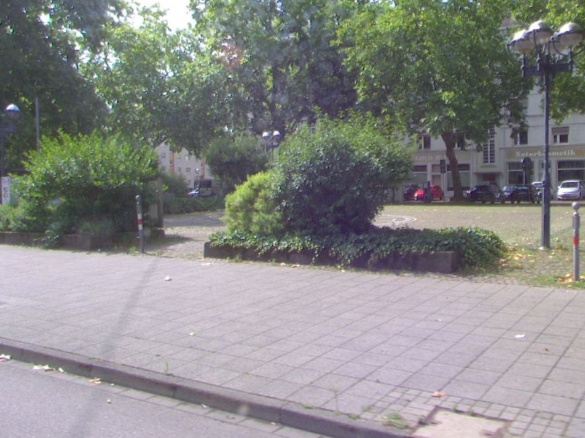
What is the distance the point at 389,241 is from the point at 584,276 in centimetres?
278

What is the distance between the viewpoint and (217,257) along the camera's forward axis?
11.1 m

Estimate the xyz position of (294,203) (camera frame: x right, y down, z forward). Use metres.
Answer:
(0.04, -0.25, 10.22)

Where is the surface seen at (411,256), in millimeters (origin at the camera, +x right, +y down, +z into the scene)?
(1776, 540, 8918)

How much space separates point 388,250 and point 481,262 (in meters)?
1.39

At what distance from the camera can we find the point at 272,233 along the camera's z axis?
10.6 m

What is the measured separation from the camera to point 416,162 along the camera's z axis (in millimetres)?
9579

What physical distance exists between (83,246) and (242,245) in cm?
438

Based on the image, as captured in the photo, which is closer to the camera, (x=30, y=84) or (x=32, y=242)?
(x=32, y=242)

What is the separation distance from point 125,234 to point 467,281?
832 cm

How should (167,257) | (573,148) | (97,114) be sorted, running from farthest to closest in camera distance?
(573,148)
(97,114)
(167,257)

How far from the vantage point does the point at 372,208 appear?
32.8 ft

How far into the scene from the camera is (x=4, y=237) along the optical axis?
49.1 ft

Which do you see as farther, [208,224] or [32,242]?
[208,224]

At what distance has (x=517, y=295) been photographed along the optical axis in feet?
23.7

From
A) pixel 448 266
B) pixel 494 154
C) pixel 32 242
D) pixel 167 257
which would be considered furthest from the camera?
pixel 494 154

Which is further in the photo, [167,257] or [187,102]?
[187,102]

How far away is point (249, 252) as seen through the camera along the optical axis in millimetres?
10655

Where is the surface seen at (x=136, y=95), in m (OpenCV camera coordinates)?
(-15.44, -11.90, 60.84)

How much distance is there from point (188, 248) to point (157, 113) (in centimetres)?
4586

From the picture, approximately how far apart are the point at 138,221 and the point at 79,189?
1443mm

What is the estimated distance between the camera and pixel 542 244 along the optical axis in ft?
36.4

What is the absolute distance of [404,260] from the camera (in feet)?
29.5
